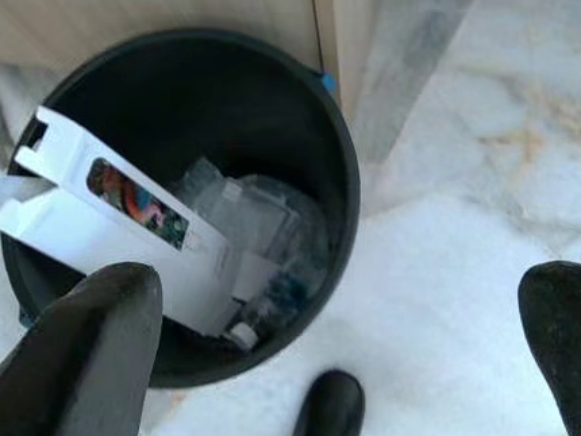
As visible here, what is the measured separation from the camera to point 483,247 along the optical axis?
0.673 metres

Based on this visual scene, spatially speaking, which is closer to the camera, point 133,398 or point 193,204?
point 133,398

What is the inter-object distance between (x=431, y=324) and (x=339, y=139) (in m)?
0.330

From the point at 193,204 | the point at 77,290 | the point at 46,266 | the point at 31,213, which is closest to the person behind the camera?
the point at 77,290

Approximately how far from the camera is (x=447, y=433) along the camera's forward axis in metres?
0.635

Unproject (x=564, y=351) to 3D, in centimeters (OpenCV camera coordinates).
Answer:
(4.4, 2.1, 8.9)

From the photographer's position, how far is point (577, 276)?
0.287ft

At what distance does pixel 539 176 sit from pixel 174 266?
18.16 inches

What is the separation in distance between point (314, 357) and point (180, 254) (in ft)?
0.847

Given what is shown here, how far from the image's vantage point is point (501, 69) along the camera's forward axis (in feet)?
2.333

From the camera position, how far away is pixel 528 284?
0.099 m

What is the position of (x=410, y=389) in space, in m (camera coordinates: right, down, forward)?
(0.140, 0.203, 0.647)

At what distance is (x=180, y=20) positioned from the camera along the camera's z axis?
1.566ft

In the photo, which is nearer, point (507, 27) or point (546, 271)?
point (546, 271)

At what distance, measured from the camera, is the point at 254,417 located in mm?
654

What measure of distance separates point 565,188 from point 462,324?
206mm

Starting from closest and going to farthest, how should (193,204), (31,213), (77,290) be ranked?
(77,290)
(31,213)
(193,204)

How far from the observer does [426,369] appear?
2.132ft

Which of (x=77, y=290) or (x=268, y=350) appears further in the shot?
(x=268, y=350)

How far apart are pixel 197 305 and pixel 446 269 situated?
0.317m

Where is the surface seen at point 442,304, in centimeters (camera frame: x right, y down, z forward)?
(18.0, 10.4, 66.3)

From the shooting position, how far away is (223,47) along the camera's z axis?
17.19 inches

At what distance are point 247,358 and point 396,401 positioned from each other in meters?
0.328
